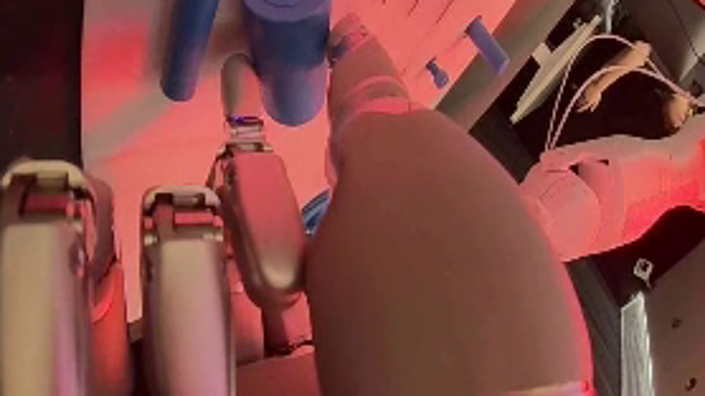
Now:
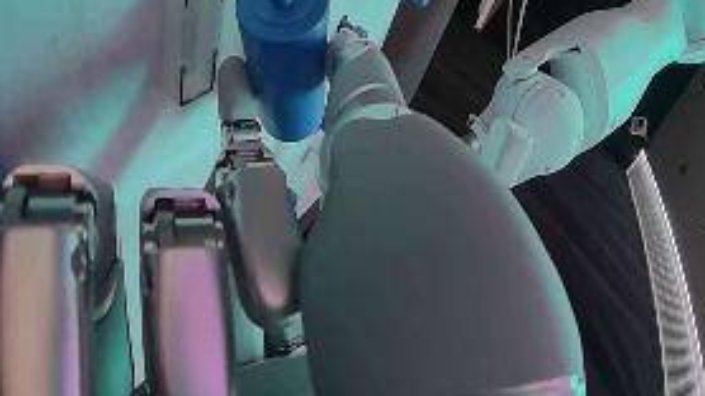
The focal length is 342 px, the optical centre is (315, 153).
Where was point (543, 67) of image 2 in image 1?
[573, 167]
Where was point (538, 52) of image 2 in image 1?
[572, 153]
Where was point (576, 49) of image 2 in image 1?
[605, 161]
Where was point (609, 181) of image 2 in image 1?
[604, 313]
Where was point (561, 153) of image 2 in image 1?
[575, 244]
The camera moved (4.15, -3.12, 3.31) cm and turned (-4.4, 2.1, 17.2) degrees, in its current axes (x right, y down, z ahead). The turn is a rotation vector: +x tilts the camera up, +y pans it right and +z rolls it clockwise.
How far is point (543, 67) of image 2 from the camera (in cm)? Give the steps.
Match in image 1: (573, 167)
Lens distortion: too large to triangulate
Depth by eye ≈ 33.9 cm
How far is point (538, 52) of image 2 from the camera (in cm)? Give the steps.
Match in image 1: (572, 153)
Lens distortion: too large to triangulate
Depth by eye ≈ 33.8 cm
